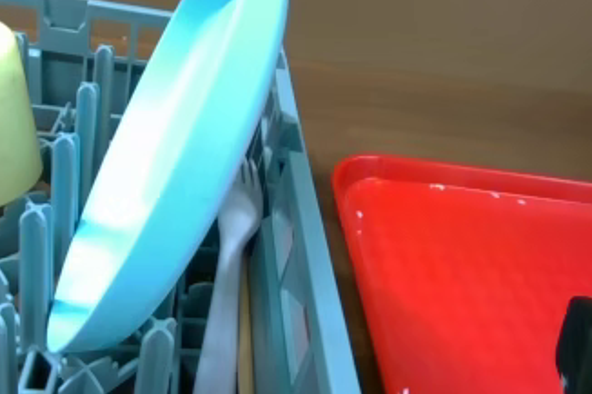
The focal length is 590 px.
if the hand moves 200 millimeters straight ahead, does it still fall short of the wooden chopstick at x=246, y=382 No
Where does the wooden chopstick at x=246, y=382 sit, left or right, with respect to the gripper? left
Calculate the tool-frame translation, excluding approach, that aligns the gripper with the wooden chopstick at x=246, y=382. 13 millimeters left; 146 millimeters down
